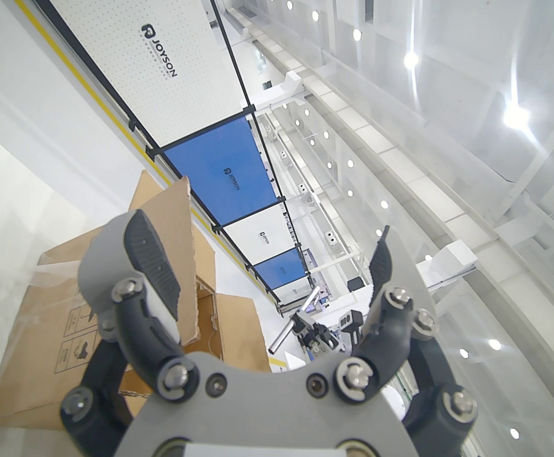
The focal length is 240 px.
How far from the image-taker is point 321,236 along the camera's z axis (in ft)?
33.225

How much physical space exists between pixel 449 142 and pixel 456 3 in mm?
3928

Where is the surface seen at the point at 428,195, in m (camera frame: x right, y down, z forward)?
(5.285, -1.161, 8.384)

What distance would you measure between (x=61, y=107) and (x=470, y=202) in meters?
10.242

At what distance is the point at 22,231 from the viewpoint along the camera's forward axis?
1.115ft

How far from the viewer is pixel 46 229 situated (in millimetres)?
382

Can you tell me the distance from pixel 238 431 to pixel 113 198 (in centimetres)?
189.0

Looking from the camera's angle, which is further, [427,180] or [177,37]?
[427,180]

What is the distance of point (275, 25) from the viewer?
11.180 m

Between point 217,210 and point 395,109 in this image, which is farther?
point 395,109

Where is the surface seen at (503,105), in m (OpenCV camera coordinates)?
(5.765, -3.116, 5.668)

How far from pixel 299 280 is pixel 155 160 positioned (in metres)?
4.671

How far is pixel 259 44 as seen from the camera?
10.978 metres

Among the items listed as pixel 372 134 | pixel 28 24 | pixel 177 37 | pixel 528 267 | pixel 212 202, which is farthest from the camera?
pixel 372 134

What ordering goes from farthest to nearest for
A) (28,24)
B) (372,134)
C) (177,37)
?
(372,134) > (177,37) > (28,24)

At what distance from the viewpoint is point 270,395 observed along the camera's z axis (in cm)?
7.5

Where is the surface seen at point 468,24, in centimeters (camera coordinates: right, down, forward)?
(457.8, -485.2, 509.6)

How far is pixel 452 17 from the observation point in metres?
5.312

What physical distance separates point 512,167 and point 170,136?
28.678 ft

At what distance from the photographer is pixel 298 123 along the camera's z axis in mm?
11779

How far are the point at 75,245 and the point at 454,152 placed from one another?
32.697 ft

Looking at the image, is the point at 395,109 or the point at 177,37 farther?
the point at 395,109

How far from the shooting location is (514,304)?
21.134 ft
